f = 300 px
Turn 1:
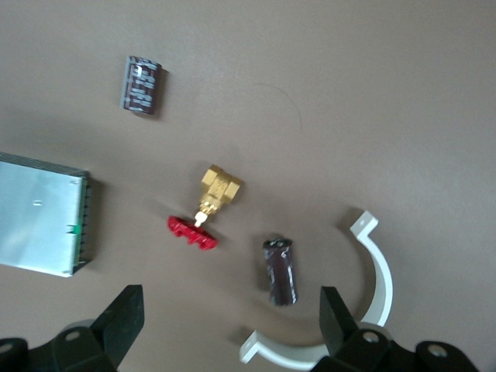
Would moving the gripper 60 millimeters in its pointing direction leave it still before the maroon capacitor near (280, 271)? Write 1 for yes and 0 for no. 1
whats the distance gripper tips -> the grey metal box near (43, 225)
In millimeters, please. 213 millimeters
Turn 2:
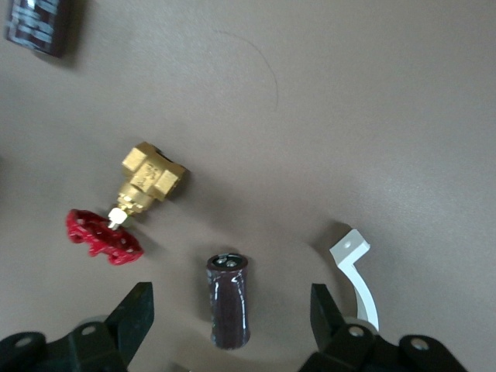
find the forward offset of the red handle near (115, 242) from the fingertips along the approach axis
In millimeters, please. 24 millimeters
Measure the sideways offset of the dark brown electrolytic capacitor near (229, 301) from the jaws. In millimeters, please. left 4 millimeters
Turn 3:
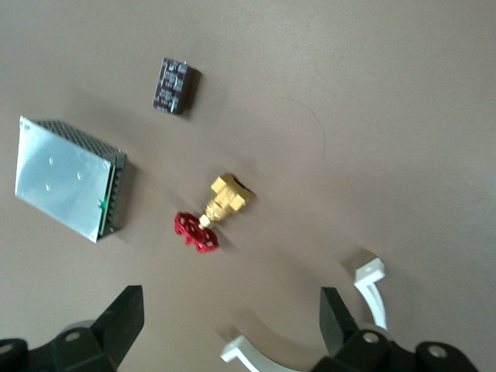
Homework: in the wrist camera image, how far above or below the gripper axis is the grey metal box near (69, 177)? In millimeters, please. up 60 millimeters
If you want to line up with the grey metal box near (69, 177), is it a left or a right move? left
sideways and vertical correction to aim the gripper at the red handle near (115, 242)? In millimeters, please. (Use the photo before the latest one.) left 74 millimeters, up 27 millimeters
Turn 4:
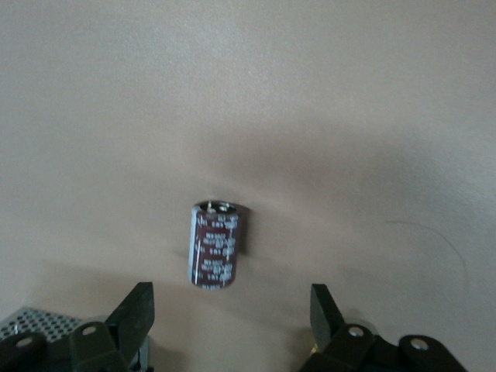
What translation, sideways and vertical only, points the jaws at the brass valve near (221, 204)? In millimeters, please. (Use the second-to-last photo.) left 17 millimeters, up 37 millimeters
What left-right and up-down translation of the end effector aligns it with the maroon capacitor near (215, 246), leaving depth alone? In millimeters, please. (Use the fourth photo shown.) left 10 millimeters, up 29 millimeters
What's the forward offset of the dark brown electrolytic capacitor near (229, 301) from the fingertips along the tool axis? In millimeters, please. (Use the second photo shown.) 39 millimeters
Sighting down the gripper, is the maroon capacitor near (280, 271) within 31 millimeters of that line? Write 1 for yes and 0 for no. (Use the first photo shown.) 0
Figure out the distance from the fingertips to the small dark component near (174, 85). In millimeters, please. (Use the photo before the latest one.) 200 millimeters
